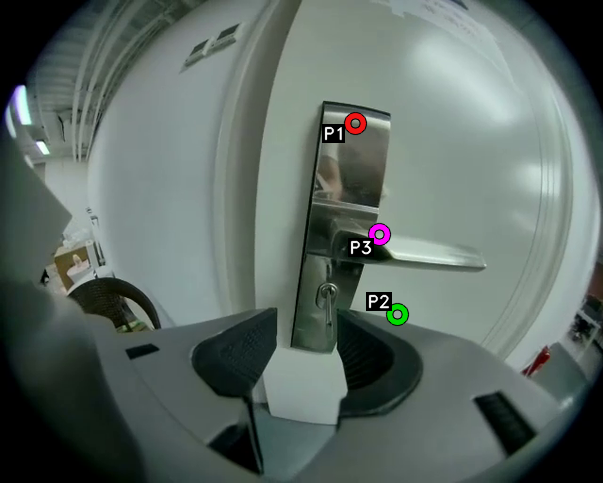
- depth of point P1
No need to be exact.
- about 11 cm
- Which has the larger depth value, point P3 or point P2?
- point P2
